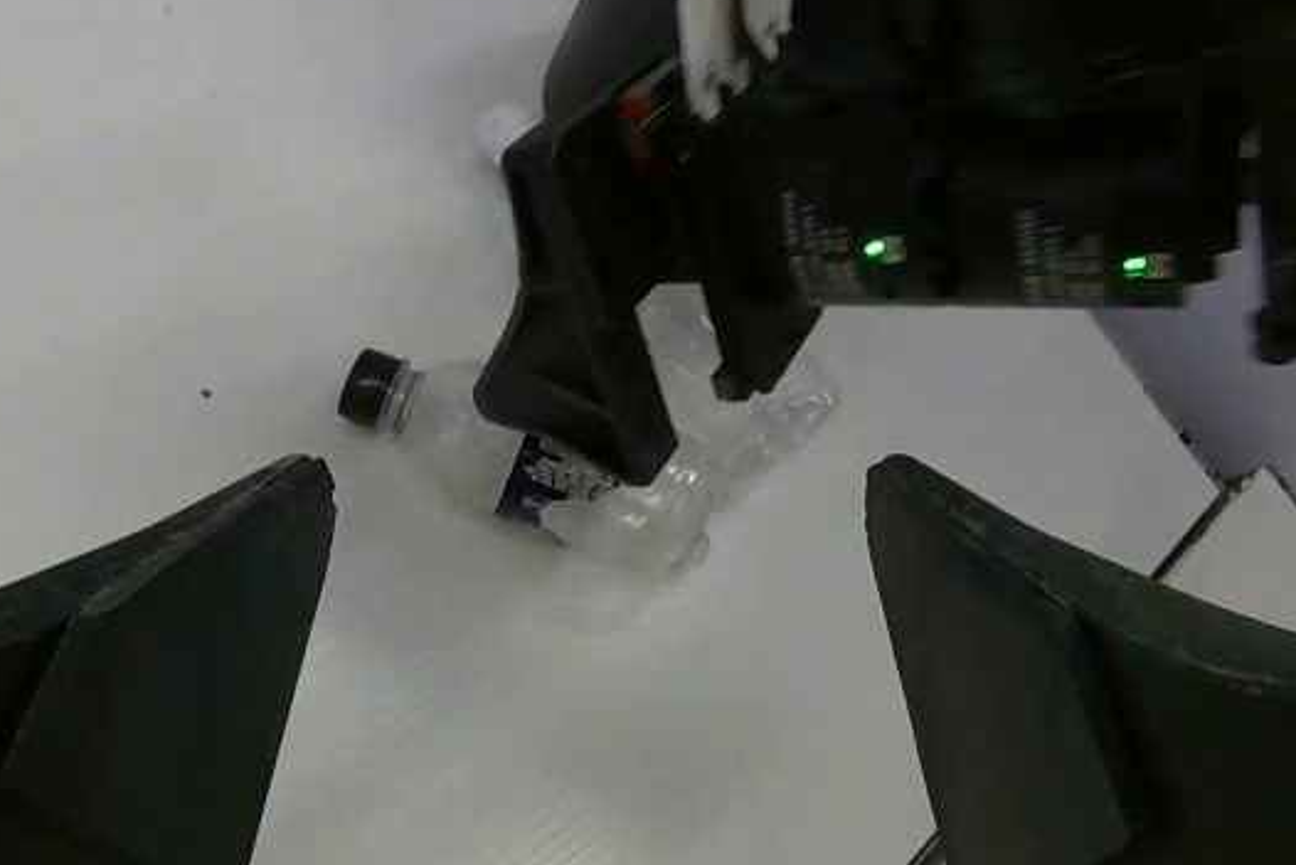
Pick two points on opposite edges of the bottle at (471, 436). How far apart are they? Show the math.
Real span ≈ 15.4 cm
Endpoints: (343, 391), (705, 520)
Span in the image = √((705 - 343)² + (520 - 391)²) = 384 px
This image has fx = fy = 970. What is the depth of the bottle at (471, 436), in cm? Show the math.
Distance from the camera = focal length × real span / span in the image = 970 × 15.4 / 384 = 38.9 cm
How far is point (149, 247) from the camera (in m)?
0.392
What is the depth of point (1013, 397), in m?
0.590
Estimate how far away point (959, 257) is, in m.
0.230
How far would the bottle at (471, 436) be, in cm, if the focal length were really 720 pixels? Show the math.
Distance from the camera = focal length × real span / span in the image = 720 × 15.4 / 384 = 28.9 cm
